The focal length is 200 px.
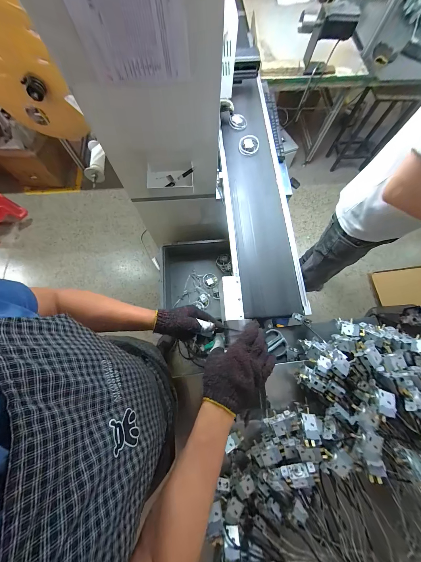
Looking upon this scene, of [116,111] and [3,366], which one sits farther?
[116,111]

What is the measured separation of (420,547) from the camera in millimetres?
419

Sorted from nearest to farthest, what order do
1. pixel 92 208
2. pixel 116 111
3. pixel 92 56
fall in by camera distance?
1. pixel 92 56
2. pixel 116 111
3. pixel 92 208

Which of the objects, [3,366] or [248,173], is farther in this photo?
[248,173]

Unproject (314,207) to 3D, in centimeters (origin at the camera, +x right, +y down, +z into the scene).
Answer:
(90.9, -64.2, 172.8)

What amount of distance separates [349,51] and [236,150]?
89.5cm

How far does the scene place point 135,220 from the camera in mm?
1597

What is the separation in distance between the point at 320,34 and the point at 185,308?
4.967 feet

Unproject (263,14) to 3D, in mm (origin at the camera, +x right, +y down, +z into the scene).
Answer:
(365, -1825, 1361)

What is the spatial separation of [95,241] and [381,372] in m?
1.797

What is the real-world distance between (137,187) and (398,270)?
75.92 inches

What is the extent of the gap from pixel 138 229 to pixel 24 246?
0.854 meters

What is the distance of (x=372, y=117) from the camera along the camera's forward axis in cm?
151.5

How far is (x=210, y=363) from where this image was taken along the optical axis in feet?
1.294

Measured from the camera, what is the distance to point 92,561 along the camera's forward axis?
17.7 cm

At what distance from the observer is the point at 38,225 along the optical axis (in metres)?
1.557

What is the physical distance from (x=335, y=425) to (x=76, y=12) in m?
0.956

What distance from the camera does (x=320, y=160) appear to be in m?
1.872

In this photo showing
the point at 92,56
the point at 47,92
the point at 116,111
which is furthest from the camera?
the point at 47,92

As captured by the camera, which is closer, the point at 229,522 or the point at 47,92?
the point at 229,522

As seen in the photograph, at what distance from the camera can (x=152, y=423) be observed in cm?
33.1

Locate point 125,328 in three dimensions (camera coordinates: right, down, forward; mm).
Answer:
(-205, 115, 478)

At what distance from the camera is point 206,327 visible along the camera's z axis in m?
0.465
